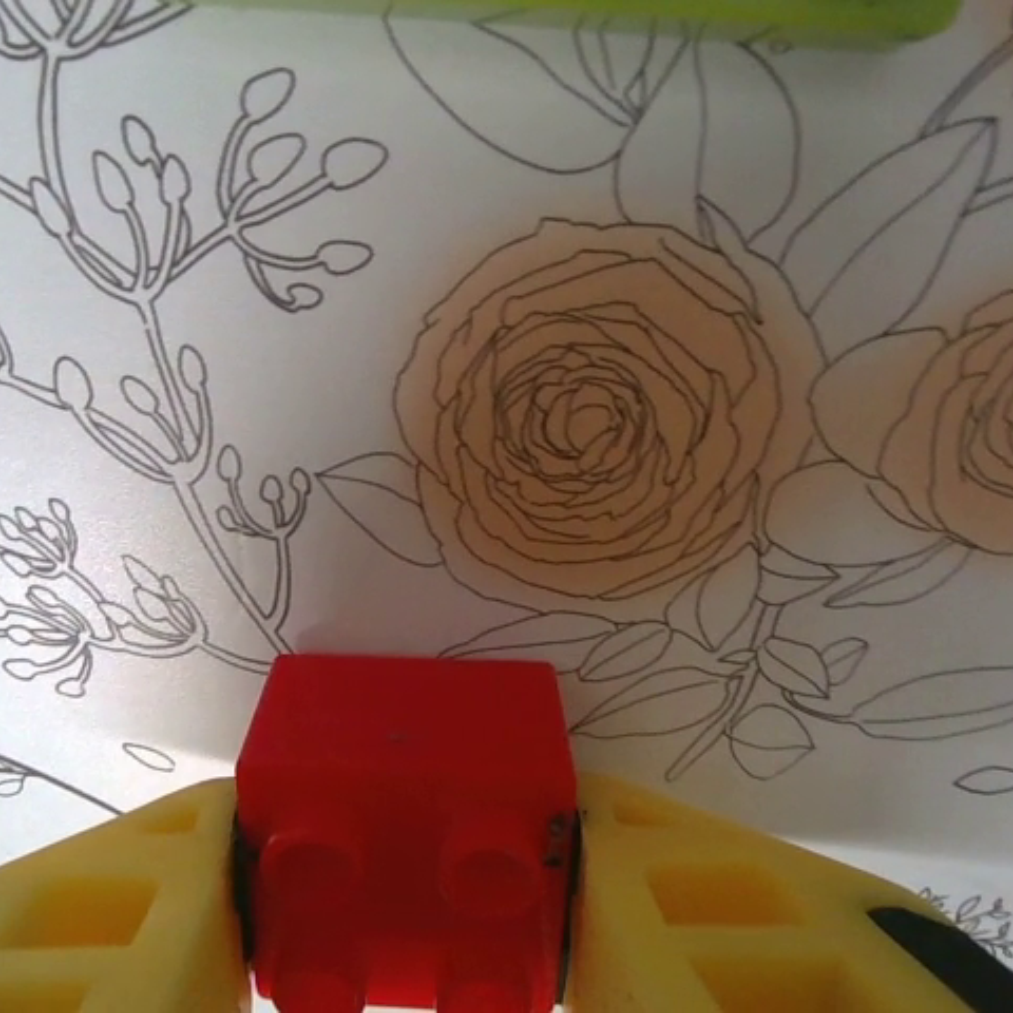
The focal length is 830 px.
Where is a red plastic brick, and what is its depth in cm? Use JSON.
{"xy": [408, 803], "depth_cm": 7.8}
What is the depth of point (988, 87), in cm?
6.7
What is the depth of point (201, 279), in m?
0.082
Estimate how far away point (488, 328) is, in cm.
7.9
